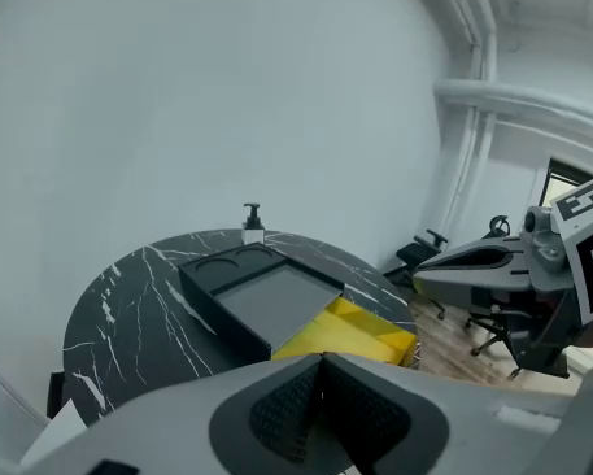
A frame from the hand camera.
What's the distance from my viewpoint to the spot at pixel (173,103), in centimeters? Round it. It's 56 cm away.
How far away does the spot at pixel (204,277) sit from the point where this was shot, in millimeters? It's roughly 337 mm from the lens.
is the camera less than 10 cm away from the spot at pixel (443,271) no
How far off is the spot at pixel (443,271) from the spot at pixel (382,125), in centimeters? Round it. Approximately 134 cm.
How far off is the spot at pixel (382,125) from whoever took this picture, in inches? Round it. The camera is 44 in from the spot at pixel (382,125).
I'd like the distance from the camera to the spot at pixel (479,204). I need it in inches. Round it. About 57 in.
